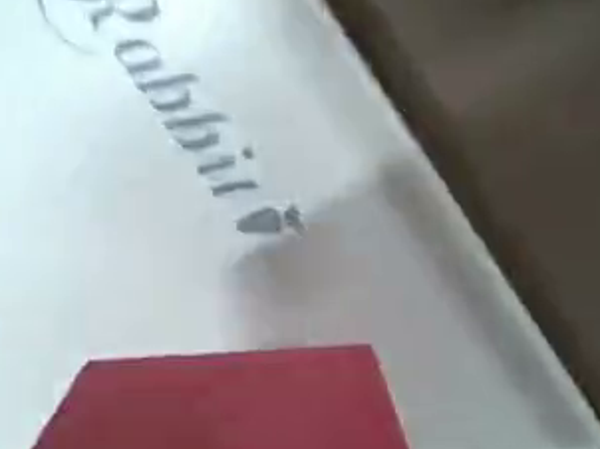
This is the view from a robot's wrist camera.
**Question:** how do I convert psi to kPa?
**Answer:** Multiply the psi value by about 6.895 to get kPa.

**Question:** How far is the spot at pixel [211, 360] from me, looking through this camera?
**Answer:** About 16.1 cm.

**Question:** Tell me how far into the scene the spot at pixel [40, 189] sits, measured from the camera.
**Answer:** About 20.5 cm.

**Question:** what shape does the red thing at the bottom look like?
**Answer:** The visible part looks like a trapezoid, narrower along its top edge.

**Question:** camera to the spot located at [0, 157] distance pls
**Answer:** About 20.5 cm.

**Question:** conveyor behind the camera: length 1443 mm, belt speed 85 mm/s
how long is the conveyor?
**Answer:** The conveyor is 1443 mm long.

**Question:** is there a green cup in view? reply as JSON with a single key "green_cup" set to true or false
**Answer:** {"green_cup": false}

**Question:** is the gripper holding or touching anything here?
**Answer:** I can't see it clearly holding anything, and contact with the white surface can't be confirmed from this view.

